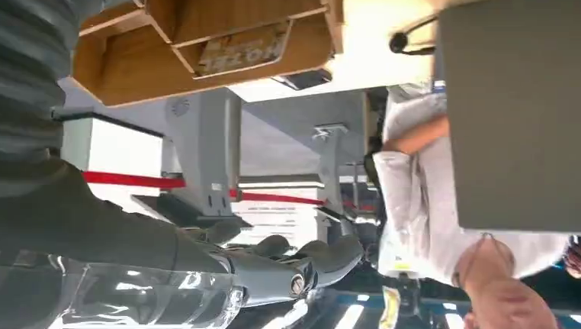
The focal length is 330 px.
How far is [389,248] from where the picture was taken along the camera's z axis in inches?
75.58

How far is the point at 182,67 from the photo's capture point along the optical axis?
235 mm

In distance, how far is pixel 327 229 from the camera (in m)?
5.771

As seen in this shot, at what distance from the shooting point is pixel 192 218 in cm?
124.4

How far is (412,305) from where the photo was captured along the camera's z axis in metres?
2.038

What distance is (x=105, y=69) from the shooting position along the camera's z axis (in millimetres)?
263
